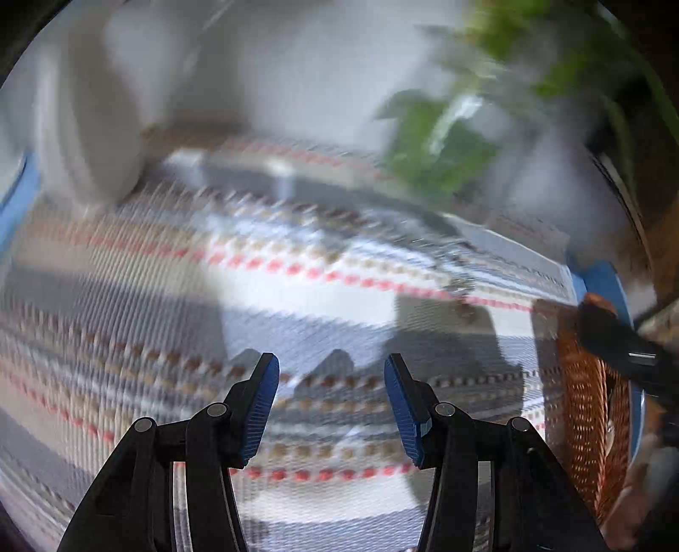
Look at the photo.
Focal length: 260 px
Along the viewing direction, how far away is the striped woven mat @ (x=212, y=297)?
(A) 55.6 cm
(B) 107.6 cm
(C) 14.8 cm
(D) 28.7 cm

C

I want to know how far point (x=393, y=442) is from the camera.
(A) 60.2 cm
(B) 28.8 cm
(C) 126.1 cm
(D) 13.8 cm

D

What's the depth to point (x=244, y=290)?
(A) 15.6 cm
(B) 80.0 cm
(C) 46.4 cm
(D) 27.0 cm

A

